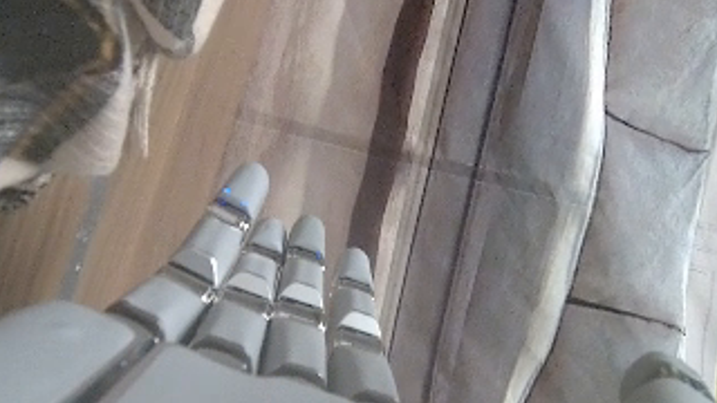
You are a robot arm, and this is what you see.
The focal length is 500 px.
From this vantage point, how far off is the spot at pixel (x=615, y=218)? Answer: 53.2 centimetres
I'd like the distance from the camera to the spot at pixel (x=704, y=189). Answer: 58.3 centimetres
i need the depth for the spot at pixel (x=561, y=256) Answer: 52.5 centimetres
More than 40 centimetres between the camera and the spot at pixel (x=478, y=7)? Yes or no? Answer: yes
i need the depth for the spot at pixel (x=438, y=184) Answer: 53.8 centimetres
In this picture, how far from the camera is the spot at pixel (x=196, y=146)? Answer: 41.9 centimetres
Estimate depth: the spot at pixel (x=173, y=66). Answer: 32.7 centimetres
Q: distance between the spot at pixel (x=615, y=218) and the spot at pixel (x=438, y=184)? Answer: 18.5 centimetres
